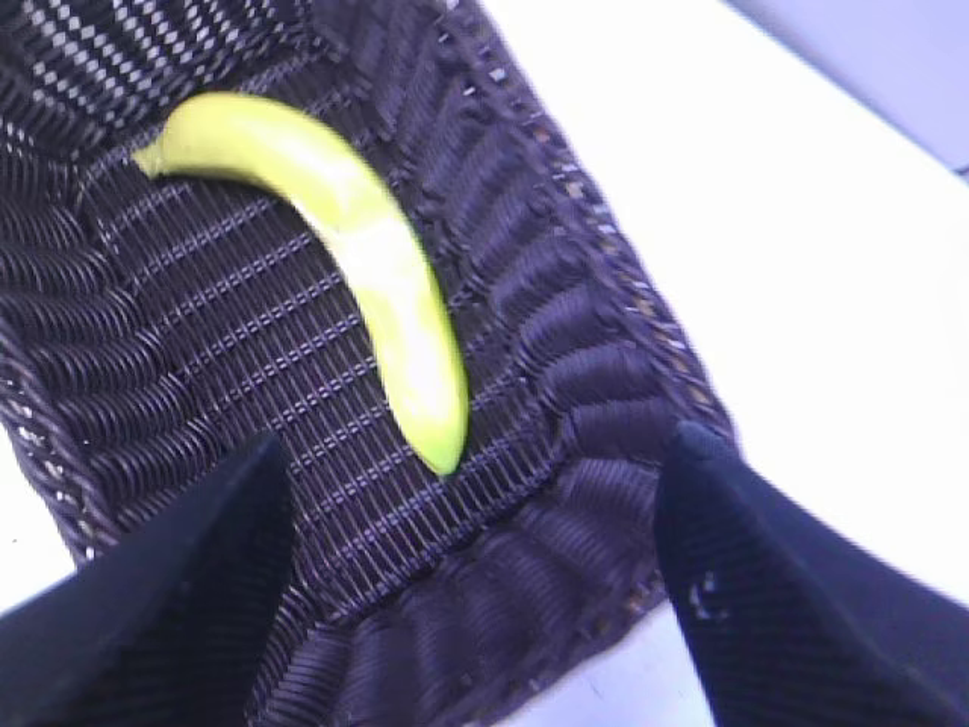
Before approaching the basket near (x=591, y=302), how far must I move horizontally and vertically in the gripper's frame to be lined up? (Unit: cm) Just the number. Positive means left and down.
[-4.4, 2.9]
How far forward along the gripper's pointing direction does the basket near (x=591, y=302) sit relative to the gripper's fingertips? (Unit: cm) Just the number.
15.4
